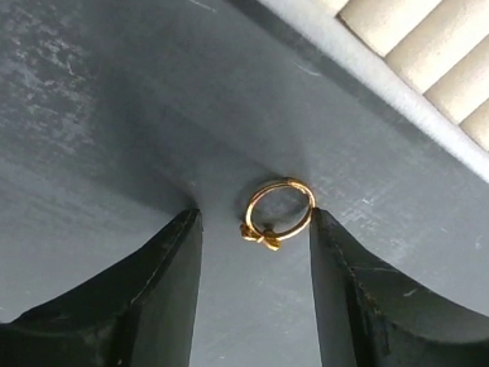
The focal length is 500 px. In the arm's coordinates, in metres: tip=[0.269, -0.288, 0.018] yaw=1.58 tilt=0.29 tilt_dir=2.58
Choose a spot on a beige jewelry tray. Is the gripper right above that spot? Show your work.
Beige jewelry tray: at (320, 43)
Where the gripper would land: (251, 211)
Offset right in the image ≈ 0.009 m
Offset up in the image ≈ 0.068 m
Image right, in the arm's axes = (cos(yaw), sin(yaw)) = (cos(1.58), sin(1.58)) = (-0.009, 1.000)
Image up, in the arm's axes = (-sin(yaw), cos(yaw)) = (-1.000, -0.009)
Move = offset right × image right + offset up × image up = 0.009 × (-0.009, 1.000) + 0.068 × (-1.000, -0.009) = (-0.068, 0.008) m
New position = tip + move = (0.269, -0.288) + (-0.068, 0.008) = (0.201, -0.280) m
Length of the move = √((-0.068)² + 0.008²) = 0.068 m
Lined up (within 0.02 m)? 0.068 ≥ 0.02, so no
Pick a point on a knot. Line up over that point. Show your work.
Knot: at (263, 237)
Where the gripper would land: (251, 211)
Offset right in the image ≈ 0.003 m
Offset up in the image ≈ -0.008 m
Image right, in the arm's axes = (cos(yaw), sin(yaw)) = (cos(1.58), sin(1.58)) = (-0.009, 1.000)
Image up, in the arm's axes = (-sin(yaw), cos(yaw)) = (-1.000, -0.009)
Move = offset right × image right + offset up × image up = 0.003 × (-0.009, 1.000) + (-0.008) × (-1.000, -0.009) = (0.008, 0.003) m
New position = tip + move = (0.269, -0.288) + (0.008, 0.003) = (0.277, -0.285) m
Length of the move = √(0.008² + 0.003²) = 0.009 m
Lined up already (within 0.02 m)? 0.009 < 0.02, so yes
